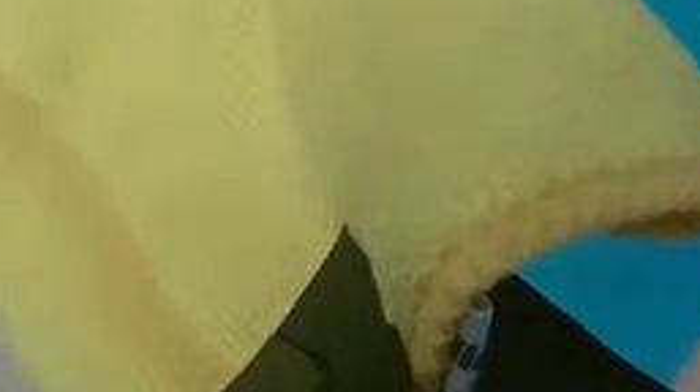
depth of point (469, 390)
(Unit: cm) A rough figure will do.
Close to 8 cm.
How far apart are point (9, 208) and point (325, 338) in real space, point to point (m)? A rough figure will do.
The distance is about 0.12 m.
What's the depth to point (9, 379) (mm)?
Roughly 293 mm from the viewpoint.
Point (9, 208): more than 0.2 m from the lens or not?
no
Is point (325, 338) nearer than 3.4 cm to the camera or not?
no
